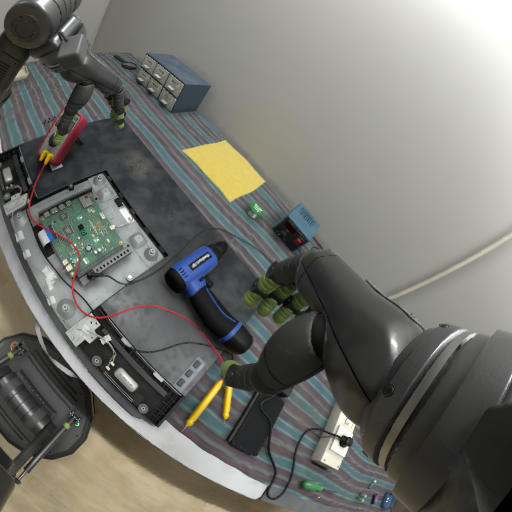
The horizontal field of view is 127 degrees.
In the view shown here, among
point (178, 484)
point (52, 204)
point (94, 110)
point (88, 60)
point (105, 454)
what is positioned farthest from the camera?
point (178, 484)

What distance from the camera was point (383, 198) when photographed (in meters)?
0.73

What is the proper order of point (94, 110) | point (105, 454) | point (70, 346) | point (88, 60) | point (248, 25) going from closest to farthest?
point (88, 60), point (70, 346), point (94, 110), point (248, 25), point (105, 454)

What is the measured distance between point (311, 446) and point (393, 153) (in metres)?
0.94

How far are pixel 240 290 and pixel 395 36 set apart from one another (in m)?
0.93

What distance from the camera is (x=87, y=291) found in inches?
13.75

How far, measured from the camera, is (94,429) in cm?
68.0

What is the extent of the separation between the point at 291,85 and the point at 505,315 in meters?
1.37

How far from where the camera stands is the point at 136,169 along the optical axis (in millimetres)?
520

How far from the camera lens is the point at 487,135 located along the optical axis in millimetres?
401

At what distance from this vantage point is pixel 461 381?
0.114ft

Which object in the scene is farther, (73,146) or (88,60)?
(73,146)

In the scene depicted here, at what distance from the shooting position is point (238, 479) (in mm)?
339

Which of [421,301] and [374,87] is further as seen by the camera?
[421,301]

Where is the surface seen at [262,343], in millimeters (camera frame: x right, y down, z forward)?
(16, 218, 549)

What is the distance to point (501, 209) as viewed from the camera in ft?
1.56

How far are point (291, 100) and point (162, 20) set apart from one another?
0.88m

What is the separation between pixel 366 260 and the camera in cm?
88.5

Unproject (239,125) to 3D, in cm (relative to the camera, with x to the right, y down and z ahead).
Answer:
(-6.8, -53.9, 84.9)

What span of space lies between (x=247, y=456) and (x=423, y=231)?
0.90m

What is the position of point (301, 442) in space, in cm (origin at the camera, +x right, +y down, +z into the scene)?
(12.1, 49.7, 46.7)

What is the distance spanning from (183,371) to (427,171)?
899 mm

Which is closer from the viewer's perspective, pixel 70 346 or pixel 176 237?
pixel 70 346
